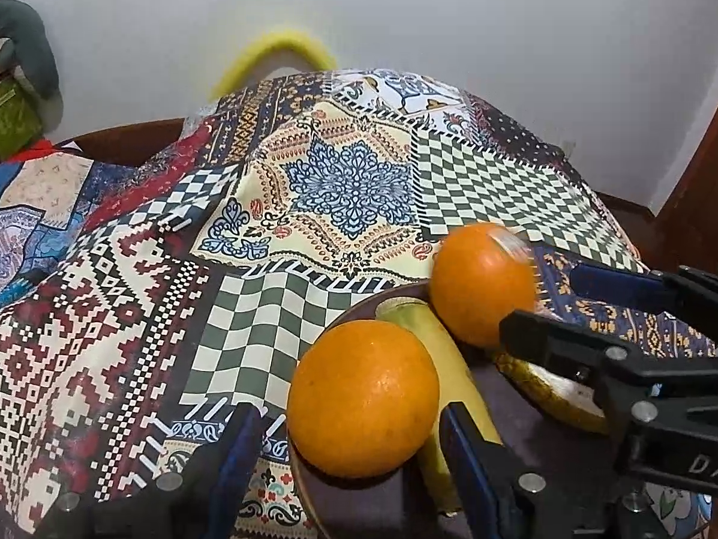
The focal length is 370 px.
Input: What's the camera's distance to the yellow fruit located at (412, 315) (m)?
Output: Approximately 0.188 m.
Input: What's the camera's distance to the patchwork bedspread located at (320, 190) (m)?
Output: Approximately 0.306 m.
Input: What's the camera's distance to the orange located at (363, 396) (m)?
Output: Approximately 0.123 m.
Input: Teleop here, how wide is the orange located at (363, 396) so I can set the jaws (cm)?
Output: I'd say 5.6 cm.
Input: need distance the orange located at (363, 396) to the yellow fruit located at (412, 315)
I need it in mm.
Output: That's roughly 76 mm.
